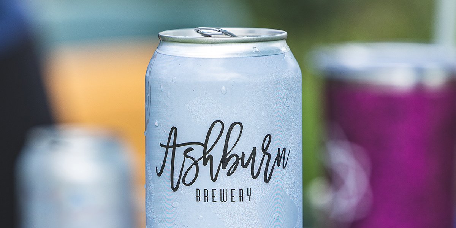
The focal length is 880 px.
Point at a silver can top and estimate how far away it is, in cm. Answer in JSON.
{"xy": [222, 42], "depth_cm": 35.6}
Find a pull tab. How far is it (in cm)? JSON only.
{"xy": [215, 32], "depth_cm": 40.1}
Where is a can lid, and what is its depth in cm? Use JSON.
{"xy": [222, 35], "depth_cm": 39.4}
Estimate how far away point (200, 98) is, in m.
0.35
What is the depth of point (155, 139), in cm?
36.6
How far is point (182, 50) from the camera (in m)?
0.36
